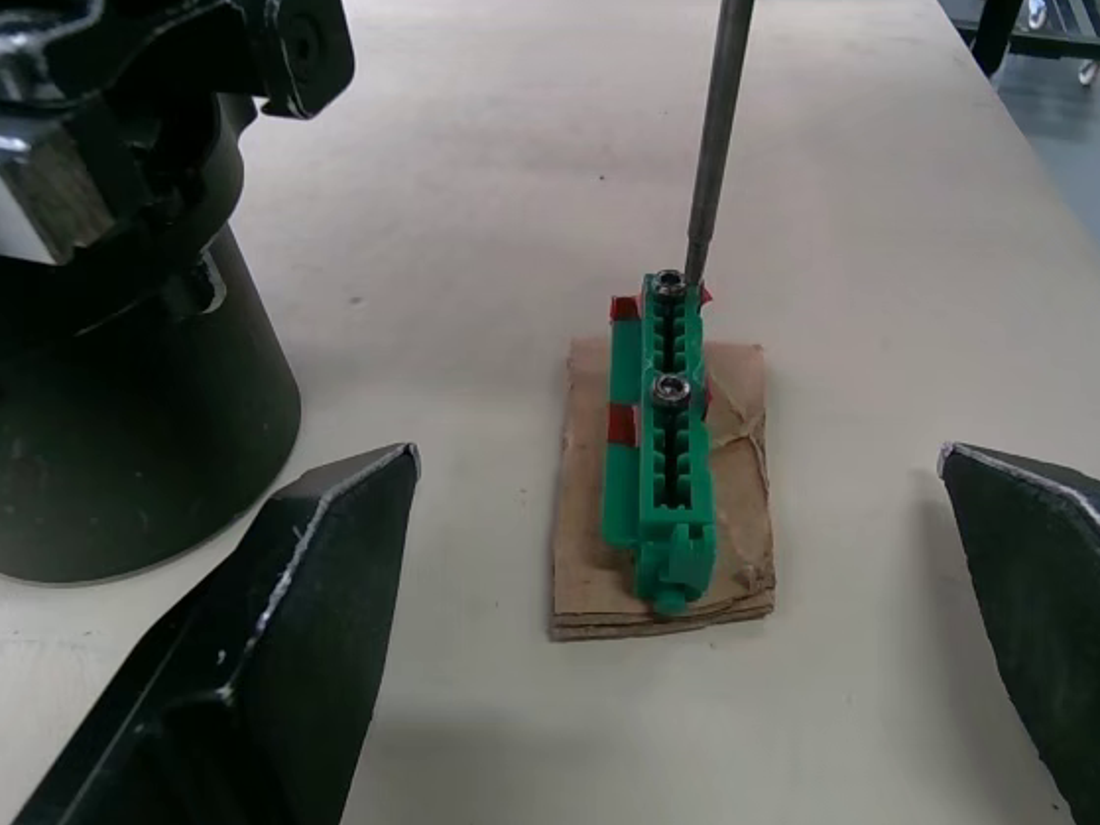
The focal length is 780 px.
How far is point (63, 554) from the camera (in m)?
0.092
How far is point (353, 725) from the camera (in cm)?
7.6
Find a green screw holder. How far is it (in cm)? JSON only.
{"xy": [658, 483], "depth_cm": 9.0}
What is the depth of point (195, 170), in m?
0.075
